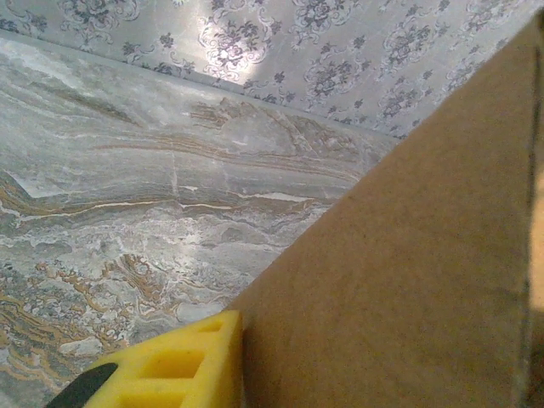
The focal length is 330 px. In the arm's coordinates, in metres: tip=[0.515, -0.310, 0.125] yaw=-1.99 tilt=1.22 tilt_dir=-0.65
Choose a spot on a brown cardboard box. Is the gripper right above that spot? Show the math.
Brown cardboard box: at (395, 305)
Spot straight below the gripper: (173, 394)
Offset right in the picture ≈ -0.009 m (measured parallel to the ground, though from here the point appears right of the landing spot)
Offset up in the picture ≈ -0.013 m (measured parallel to the ground, though from here the point appears above the landing spot)
Picture right, in the arm's axes = (cos(yaw), sin(yaw)) = (cos(-1.99), sin(-1.99)) = (-0.407, -0.913)
Picture up, in the arm's axes = (-sin(yaw), cos(yaw)) = (0.913, -0.407)
Move = offset right × picture right + offset up × picture up = -0.009 × (-0.407, -0.913) + (-0.013) × (0.913, -0.407) = (-0.008, 0.014) m
Target = tip + move = (0.515, -0.310) + (-0.008, 0.014) = (0.507, -0.296) m
Length of the move = √((-0.008)² + 0.014²) = 0.016 m
Lined up (within 0.02 m)? 0.016 < 0.02, so yes
